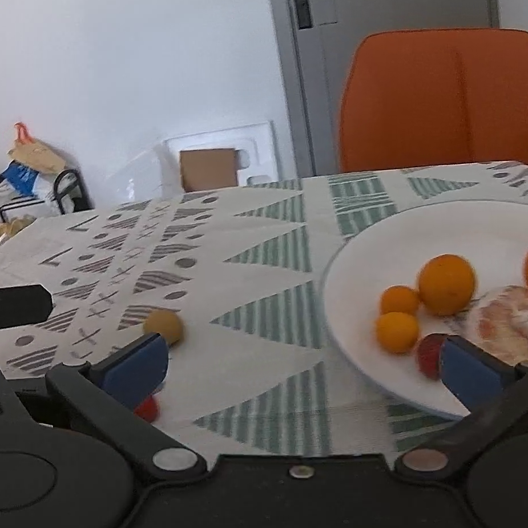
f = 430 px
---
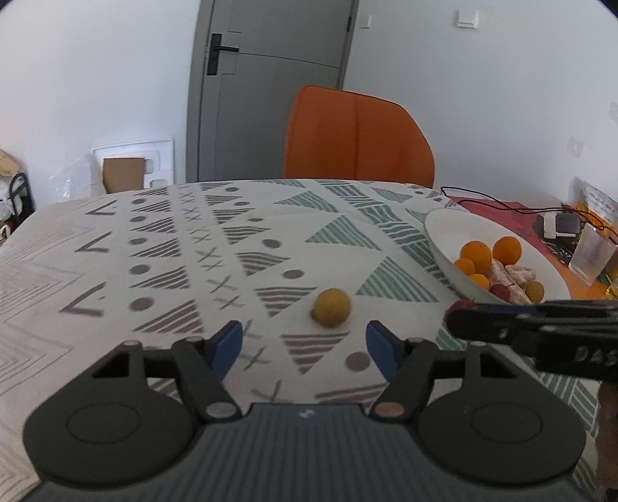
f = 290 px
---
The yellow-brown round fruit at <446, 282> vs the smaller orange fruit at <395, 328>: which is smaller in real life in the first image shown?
smaller orange fruit

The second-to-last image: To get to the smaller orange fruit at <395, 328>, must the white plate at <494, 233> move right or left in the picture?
left

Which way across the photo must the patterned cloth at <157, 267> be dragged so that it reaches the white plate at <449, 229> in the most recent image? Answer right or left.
right

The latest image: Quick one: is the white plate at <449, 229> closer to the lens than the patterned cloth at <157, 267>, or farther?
farther

